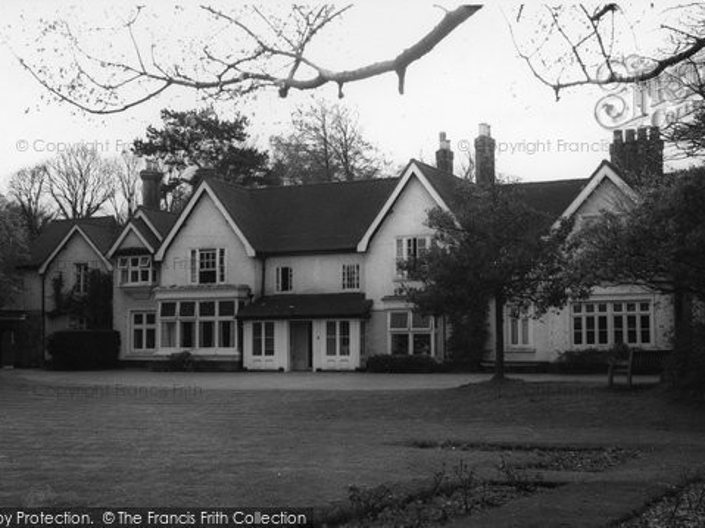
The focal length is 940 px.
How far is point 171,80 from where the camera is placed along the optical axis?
9856 mm

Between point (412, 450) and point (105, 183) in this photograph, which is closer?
point (412, 450)

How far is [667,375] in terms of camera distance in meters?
23.7

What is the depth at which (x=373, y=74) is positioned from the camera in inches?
370

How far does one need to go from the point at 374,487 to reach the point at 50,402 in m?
17.6

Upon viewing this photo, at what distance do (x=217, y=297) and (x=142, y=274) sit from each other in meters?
5.39

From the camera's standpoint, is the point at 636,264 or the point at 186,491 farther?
the point at 636,264

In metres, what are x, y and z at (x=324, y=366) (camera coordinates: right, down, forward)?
(-1.24, 4.56, 41.85)

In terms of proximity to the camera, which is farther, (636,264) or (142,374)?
(142,374)

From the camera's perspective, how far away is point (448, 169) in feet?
157

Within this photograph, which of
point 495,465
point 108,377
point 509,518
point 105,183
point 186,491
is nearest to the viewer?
point 509,518

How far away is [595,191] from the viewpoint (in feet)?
124

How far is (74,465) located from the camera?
13.4 metres

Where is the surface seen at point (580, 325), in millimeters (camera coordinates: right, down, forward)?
(9292, 2518, 38447)

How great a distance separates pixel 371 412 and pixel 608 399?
5.79 meters

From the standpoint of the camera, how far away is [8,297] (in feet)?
138

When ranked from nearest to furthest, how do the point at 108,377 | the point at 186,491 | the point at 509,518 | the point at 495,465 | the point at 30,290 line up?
the point at 509,518 → the point at 186,491 → the point at 495,465 → the point at 108,377 → the point at 30,290

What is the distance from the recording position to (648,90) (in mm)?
15598

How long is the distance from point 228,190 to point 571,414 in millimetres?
28107

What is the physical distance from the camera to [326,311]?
41347 millimetres

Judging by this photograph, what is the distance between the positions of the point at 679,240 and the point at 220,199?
26940 mm

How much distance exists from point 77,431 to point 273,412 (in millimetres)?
5864

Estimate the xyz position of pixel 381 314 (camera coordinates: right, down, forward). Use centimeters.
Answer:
(130, 221, 4178)
